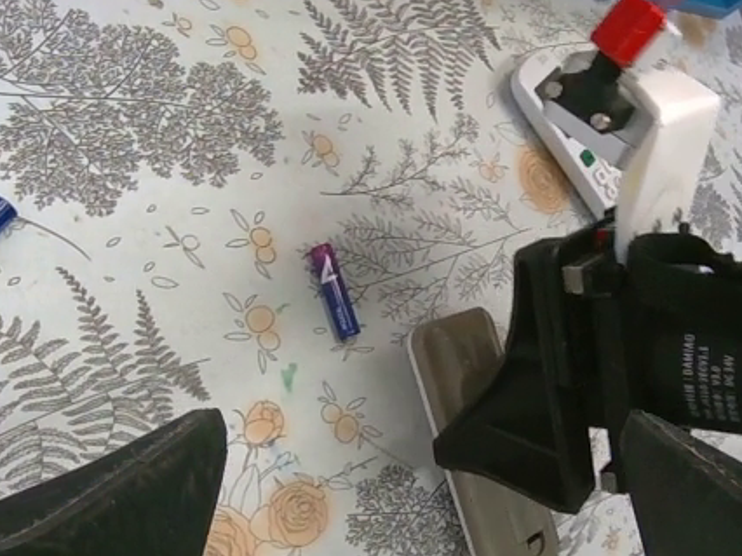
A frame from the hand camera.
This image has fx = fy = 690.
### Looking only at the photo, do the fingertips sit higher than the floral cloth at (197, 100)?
No.

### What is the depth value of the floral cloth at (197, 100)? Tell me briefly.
Looks like 29.1cm.

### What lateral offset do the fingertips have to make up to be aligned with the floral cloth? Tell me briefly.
Just about 9.9cm left.

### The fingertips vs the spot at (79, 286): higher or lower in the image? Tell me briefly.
In the image, the fingertips appear lower than the spot at (79, 286).

